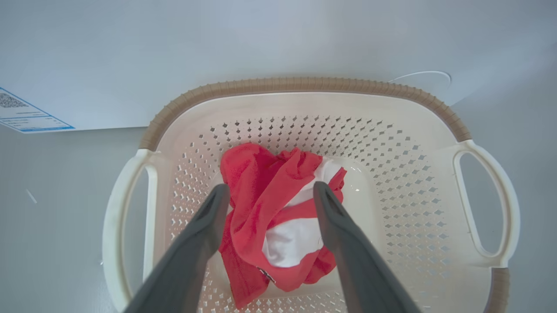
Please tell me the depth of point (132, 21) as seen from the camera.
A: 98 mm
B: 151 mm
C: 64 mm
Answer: B
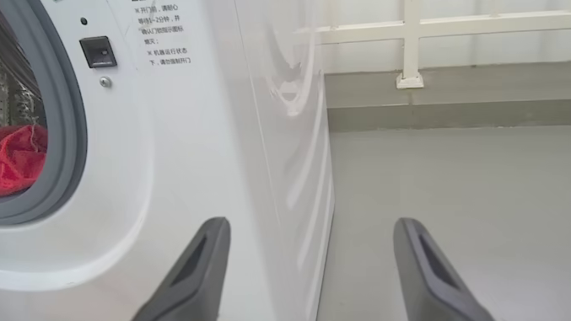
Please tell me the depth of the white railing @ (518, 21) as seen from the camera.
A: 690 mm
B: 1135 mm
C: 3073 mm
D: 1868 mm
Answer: B
